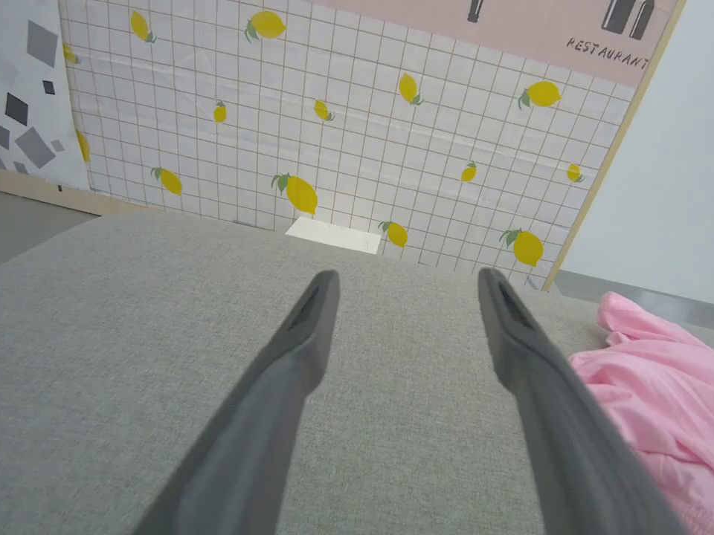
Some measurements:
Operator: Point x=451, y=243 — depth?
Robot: 930 millimeters from the camera.
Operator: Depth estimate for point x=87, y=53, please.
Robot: 844 millimeters.
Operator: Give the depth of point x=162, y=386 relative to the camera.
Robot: Point x=162, y=386 sits about 242 millimeters away.
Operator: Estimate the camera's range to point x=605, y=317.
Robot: I'd estimate 341 millimeters.
